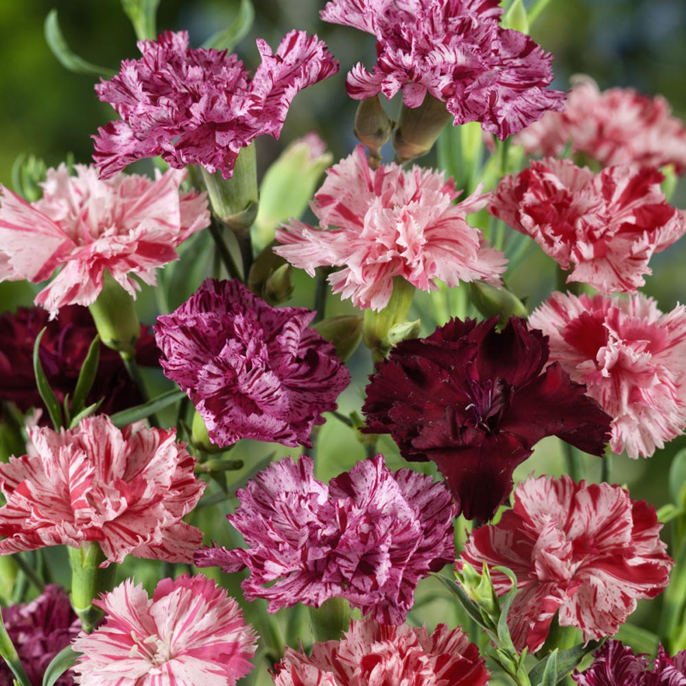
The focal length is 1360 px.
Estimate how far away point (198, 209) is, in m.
0.314
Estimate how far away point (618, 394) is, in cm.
29.3
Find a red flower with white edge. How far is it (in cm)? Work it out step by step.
Pixel: (573, 558)
Edges: (457, 564), (665, 553)
Size in the image = √((665 - 457)² + (564 - 553)²) = 208 px
Actual size ≈ 4.4 cm
Depth = focal length × actual size / size in the image = 1360 × 4.4 / 208 = 28.8 cm
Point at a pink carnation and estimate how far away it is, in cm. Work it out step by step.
Pixel: (339, 537)
Edges: (197, 553), (452, 533)
Size in the image = √((452 - 197)² + (553 - 533)²) = 256 px
Actual size ≈ 5.1 cm
Depth = focal length × actual size / size in the image = 1360 × 5.1 / 256 = 27.1 cm
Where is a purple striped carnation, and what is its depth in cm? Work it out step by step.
Pixel: (250, 365)
Edges: (164, 315), (328, 411)
Size in the image = √((328 - 164)² + (411 - 315)²) = 190 px
Actual size ≈ 3.9 cm
Depth = focal length × actual size / size in the image = 1360 × 3.9 / 190 = 27.9 cm
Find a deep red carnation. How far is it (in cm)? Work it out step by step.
Pixel: (479, 405)
Edges: (368, 393), (609, 420)
Size in the image = √((609 - 368)² + (420 - 393)²) = 243 px
Actual size ≈ 5.0 cm
Depth = focal length × actual size / size in the image = 1360 × 5.0 / 243 = 28.0 cm
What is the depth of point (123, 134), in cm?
29.4
